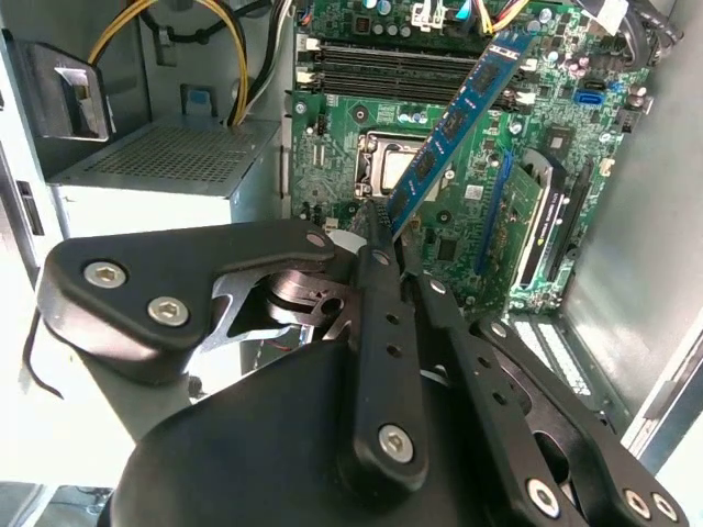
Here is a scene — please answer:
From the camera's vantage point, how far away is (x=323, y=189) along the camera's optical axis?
1.132 feet

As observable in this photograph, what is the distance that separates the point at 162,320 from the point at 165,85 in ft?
0.98

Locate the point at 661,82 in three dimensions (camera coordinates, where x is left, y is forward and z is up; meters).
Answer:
(-0.205, 0.283, 0.116)

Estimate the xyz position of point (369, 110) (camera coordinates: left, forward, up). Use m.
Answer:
(-0.014, 0.313, 0.108)

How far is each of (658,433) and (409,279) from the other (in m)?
0.22

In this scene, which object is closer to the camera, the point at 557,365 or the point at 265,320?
the point at 265,320

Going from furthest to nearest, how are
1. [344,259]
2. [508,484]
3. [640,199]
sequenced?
[640,199] → [344,259] → [508,484]

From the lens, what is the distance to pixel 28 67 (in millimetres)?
170

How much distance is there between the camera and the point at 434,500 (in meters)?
0.07

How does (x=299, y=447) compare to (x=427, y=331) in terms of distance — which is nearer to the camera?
(x=299, y=447)

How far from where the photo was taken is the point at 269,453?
64 millimetres

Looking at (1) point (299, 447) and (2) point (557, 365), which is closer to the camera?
(1) point (299, 447)

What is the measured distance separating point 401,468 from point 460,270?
32.9 cm

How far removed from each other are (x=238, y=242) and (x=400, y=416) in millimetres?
55

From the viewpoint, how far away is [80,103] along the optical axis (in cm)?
18.3

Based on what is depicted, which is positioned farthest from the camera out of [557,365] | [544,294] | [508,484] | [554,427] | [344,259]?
[544,294]

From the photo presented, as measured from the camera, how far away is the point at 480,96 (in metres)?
0.15

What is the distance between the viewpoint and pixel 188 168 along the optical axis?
8.98 inches

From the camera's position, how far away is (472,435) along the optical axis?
3.11 inches

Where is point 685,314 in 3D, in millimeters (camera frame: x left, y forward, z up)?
(-200, 257, -33)

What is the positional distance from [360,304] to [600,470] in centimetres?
5.8

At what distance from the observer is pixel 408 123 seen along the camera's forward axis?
0.32 m

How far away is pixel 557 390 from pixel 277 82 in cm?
28.3
